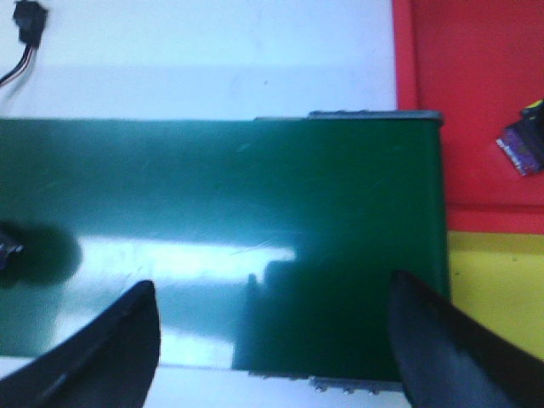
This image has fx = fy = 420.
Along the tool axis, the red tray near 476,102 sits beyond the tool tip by 223 mm.
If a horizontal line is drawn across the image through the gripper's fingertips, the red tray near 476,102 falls above it.
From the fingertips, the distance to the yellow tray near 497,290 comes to 232 mm.
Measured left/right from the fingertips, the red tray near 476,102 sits 150 mm to the right.
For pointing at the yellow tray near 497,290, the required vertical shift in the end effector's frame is down.
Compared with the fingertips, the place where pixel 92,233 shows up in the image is higher.
